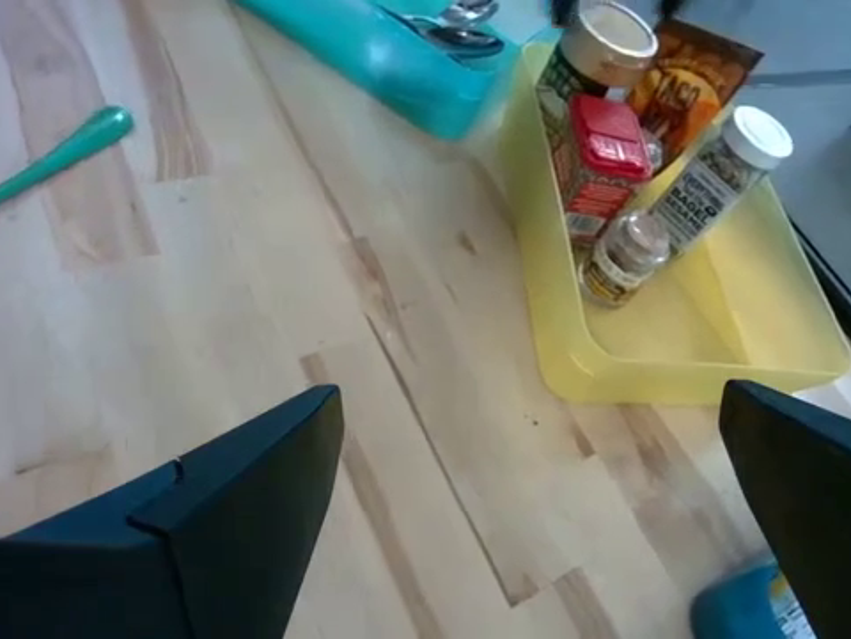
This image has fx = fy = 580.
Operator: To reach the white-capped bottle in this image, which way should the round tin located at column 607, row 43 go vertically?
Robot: Down
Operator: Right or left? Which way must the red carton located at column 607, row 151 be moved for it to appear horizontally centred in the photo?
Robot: Left
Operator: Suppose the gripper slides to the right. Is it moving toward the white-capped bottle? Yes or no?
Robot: Yes
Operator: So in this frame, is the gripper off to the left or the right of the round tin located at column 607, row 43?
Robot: Left
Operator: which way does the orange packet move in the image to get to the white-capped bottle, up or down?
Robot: Down
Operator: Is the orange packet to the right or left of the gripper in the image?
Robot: Right
